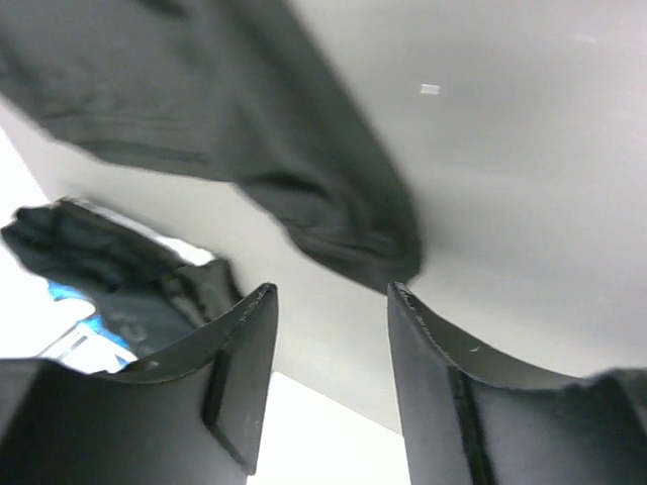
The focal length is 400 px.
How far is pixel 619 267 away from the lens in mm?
160

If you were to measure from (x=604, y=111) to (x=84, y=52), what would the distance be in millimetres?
291

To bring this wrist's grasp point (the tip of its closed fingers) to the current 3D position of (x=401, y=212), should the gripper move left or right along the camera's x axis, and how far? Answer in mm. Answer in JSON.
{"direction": "right", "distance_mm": 35}

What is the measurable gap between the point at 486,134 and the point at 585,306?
0.093 meters

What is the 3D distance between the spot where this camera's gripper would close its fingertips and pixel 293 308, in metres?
0.176

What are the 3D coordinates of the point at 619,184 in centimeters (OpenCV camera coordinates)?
(10.5, -2.1, 14.1)

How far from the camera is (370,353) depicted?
299 millimetres

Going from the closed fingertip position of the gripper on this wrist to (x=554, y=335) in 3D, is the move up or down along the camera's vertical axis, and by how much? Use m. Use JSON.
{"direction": "down", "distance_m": 0.028}

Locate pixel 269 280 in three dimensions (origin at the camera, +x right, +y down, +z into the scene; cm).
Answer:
(-4.7, 2.9, 31.2)

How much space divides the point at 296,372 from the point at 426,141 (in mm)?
292

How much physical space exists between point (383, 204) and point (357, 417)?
0.888 ft

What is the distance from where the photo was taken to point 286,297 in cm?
31.4

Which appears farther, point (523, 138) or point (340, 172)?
point (340, 172)

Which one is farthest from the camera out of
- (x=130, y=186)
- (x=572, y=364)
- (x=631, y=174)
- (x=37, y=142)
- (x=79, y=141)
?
(x=37, y=142)

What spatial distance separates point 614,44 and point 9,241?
0.437m

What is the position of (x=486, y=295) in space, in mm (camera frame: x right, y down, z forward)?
(83, 27, 206)

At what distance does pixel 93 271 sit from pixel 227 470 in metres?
0.288

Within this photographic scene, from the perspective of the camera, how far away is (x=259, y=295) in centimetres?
13.0

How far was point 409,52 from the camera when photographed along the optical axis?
0.152 meters

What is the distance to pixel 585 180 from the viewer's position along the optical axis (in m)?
0.146

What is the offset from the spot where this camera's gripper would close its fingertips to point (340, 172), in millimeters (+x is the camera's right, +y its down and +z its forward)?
(4, -51, 28)

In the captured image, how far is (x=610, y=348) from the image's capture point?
185mm

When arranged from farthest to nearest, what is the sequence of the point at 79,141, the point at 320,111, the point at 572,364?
the point at 79,141, the point at 572,364, the point at 320,111

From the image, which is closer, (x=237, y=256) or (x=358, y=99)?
(x=358, y=99)

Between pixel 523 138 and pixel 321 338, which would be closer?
pixel 523 138

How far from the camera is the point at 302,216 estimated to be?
20.0 cm

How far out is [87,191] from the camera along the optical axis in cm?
39.6
